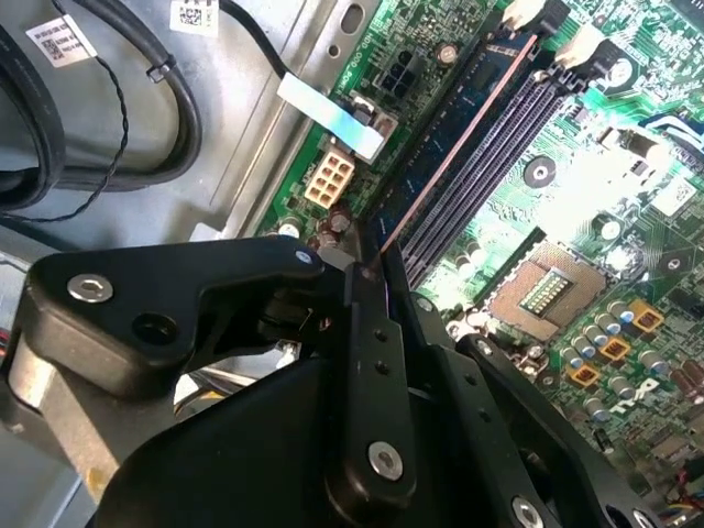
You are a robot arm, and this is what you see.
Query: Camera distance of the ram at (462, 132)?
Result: 12.6 cm.
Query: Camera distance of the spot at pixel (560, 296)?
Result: 18.6 cm.
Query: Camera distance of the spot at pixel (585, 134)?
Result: 15.5 cm.
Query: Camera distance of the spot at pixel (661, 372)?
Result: 20.7 cm.
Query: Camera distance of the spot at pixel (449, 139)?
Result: 13.0 cm.
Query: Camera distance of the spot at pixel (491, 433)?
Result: 7.8 cm.
